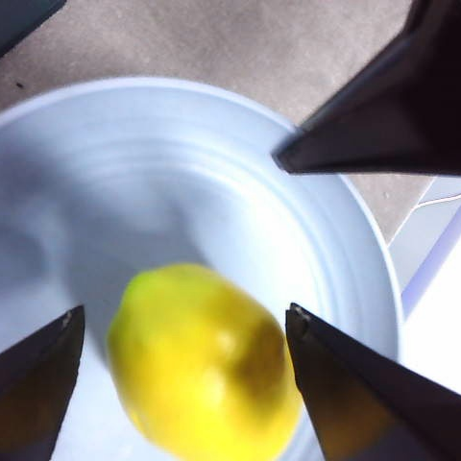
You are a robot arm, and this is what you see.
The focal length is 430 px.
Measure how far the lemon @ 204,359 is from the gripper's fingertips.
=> about 1.5 centimeters
